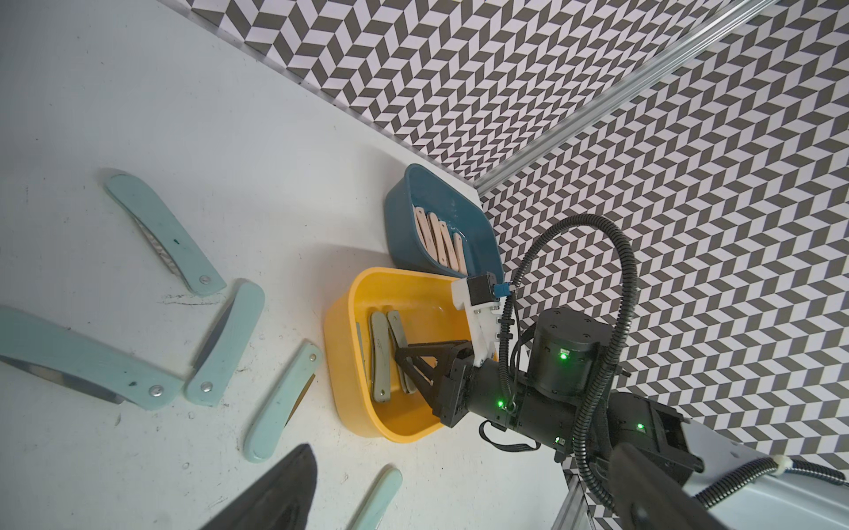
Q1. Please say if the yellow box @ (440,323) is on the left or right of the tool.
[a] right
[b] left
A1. b

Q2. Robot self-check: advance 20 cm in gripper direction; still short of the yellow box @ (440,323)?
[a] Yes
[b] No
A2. a

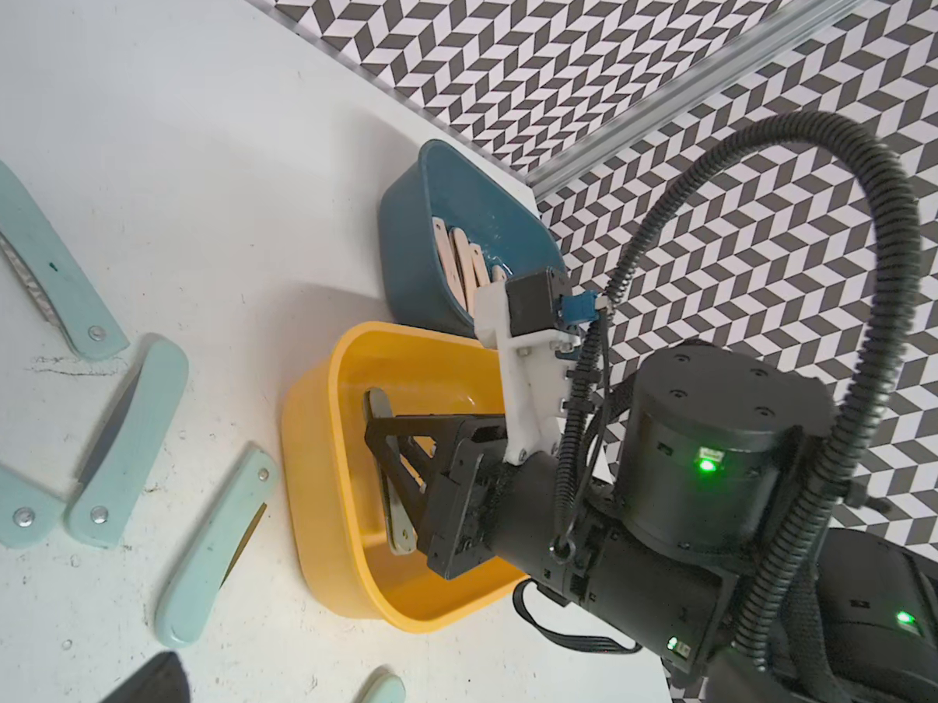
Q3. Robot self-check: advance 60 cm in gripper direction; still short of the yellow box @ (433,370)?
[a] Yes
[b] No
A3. b

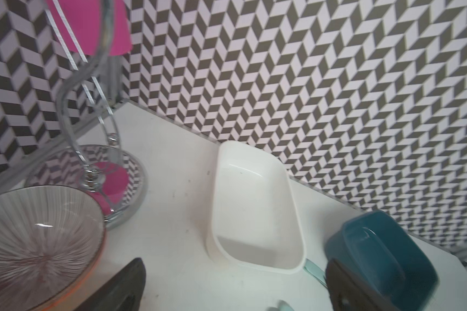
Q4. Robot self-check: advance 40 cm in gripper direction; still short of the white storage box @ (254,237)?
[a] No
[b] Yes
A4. a

